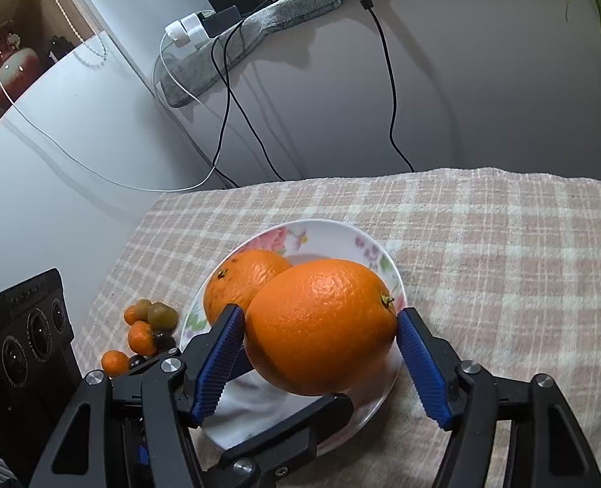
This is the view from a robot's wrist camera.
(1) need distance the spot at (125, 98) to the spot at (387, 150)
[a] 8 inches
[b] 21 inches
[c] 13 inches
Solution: b
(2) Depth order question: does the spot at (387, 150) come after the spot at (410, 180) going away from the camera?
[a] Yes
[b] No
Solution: a
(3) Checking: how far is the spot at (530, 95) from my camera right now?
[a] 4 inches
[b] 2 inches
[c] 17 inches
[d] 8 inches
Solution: d
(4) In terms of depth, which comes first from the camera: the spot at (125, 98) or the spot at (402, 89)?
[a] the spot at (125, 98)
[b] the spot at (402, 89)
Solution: b
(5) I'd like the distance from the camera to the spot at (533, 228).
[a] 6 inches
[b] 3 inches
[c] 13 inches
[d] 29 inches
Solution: a
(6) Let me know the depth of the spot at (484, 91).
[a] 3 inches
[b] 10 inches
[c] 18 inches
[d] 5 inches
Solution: b
